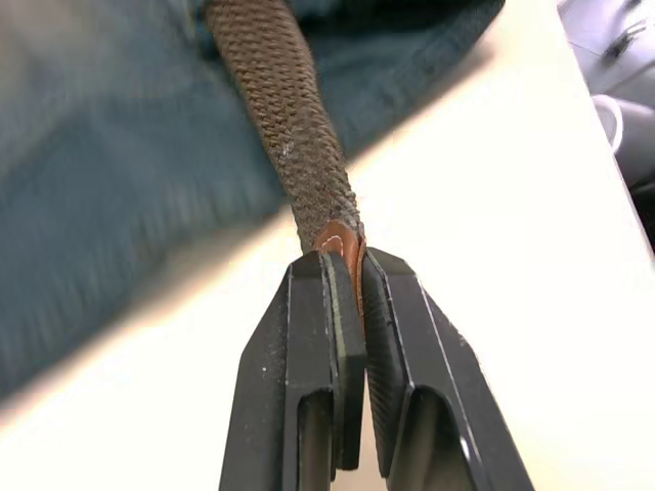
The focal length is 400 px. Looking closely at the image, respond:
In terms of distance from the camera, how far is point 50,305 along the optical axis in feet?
0.56

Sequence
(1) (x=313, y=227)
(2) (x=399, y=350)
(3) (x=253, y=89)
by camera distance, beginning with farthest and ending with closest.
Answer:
1. (3) (x=253, y=89)
2. (1) (x=313, y=227)
3. (2) (x=399, y=350)

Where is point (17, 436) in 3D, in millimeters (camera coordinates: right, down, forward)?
(-126, 78, 162)

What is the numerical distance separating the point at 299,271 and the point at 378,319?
1.7cm

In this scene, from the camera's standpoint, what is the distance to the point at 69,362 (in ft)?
0.56

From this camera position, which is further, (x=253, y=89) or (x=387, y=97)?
(x=387, y=97)

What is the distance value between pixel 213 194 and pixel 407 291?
13.6cm

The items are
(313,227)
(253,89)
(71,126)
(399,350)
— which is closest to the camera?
(399,350)

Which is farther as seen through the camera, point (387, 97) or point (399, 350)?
point (387, 97)

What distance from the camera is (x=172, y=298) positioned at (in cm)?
18.2

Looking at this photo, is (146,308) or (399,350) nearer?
(399,350)

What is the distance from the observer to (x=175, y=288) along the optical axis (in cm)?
18.3

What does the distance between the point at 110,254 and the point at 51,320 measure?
3.6 centimetres

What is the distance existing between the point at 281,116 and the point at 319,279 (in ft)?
0.28

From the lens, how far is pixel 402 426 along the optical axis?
0.06 meters

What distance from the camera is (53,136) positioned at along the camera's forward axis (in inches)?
7.86

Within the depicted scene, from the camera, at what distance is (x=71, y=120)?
203 mm

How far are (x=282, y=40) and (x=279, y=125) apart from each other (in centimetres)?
4.0

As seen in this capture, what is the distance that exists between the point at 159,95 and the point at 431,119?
0.15 meters

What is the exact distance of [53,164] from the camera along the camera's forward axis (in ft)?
0.64

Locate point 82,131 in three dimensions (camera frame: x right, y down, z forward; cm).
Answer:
(-12.3, -5.7, 20.1)

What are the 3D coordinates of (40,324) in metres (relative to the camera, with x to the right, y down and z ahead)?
(-0.122, 0.034, 0.170)

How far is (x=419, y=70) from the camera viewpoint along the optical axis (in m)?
0.23
